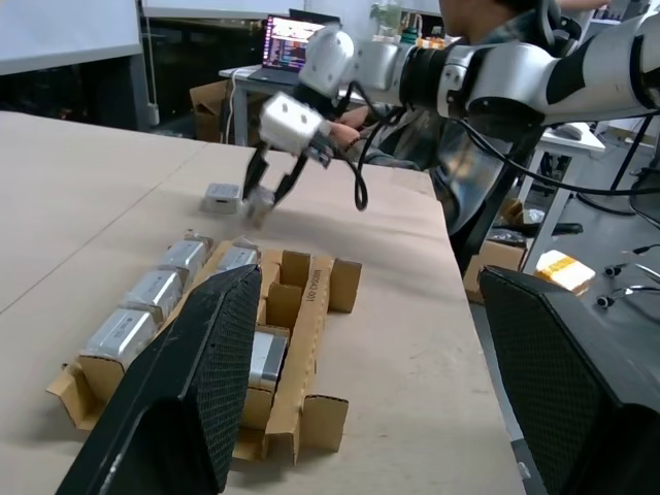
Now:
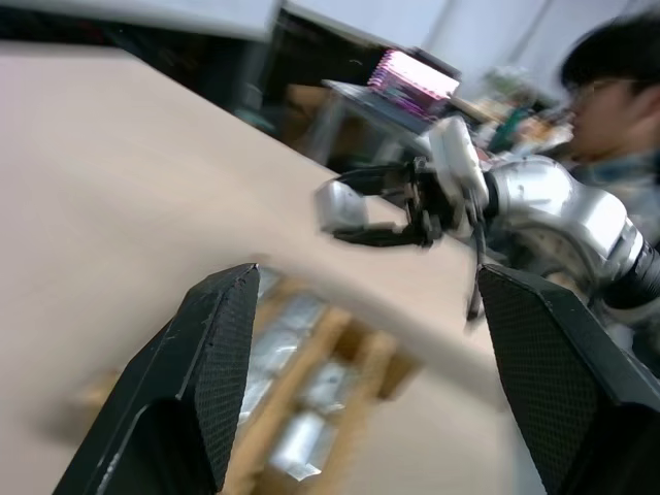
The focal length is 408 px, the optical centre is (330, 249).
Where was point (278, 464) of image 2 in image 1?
hidden
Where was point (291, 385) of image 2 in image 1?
hidden
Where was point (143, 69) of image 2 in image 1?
[26, 120]
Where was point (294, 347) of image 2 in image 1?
hidden
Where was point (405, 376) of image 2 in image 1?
[350, 285]
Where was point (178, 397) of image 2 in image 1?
on the gripper
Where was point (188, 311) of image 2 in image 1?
on the gripper
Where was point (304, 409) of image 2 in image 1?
[254, 332]
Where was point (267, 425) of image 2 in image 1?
hidden
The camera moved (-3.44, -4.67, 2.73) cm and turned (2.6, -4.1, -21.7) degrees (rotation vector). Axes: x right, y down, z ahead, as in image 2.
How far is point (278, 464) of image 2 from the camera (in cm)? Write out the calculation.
Match in image 1: hidden, so can't triangulate
Estimated depth ≈ 20.8 cm
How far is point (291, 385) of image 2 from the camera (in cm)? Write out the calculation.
Match in image 1: hidden, so can't triangulate
Estimated depth ≈ 24.6 cm
